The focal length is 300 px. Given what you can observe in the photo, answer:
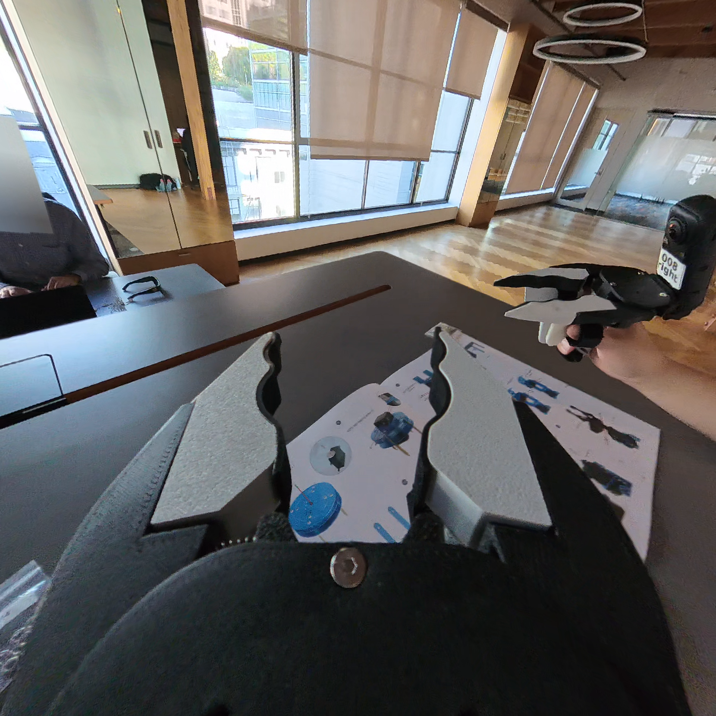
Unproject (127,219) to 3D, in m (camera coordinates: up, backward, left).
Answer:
(1.024, -2.227, 1.710)

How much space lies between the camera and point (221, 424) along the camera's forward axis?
0.271 feet

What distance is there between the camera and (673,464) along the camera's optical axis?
0.336 metres

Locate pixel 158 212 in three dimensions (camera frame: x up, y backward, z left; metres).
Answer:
(1.133, -2.343, 1.555)

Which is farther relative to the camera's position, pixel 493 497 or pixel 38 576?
pixel 38 576

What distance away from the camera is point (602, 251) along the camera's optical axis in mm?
4943

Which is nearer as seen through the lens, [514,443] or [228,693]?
[228,693]

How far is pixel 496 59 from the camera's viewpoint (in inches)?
183.33

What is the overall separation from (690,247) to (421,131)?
524.8 centimetres

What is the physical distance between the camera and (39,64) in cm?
164.4

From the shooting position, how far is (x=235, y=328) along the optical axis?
1.513ft

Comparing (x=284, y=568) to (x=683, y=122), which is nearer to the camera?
(x=284, y=568)

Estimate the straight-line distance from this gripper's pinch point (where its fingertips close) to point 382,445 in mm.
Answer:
182

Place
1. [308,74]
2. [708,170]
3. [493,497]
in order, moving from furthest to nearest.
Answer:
1. [708,170]
2. [308,74]
3. [493,497]

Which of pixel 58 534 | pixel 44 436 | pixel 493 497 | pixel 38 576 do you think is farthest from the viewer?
pixel 44 436

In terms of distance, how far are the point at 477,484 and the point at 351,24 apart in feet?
14.765

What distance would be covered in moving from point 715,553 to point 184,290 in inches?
72.87

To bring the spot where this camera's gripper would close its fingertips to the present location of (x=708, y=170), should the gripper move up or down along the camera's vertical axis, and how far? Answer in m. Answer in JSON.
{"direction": "up", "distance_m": 3.077}

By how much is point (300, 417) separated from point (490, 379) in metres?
0.267

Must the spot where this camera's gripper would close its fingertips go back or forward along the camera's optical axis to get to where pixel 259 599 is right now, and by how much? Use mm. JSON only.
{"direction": "back", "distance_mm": 106}

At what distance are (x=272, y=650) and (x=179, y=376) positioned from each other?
0.388 metres

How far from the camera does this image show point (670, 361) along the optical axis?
0.357 meters

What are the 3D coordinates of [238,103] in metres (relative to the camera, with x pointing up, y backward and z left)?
(2.449, -2.890, 1.153)

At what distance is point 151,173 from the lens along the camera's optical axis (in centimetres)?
219.4

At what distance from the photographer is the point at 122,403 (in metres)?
0.329

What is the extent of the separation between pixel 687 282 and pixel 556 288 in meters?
0.106

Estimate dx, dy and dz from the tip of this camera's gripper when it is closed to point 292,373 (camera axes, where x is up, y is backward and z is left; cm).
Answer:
(-3.5, -23.9, 8.4)
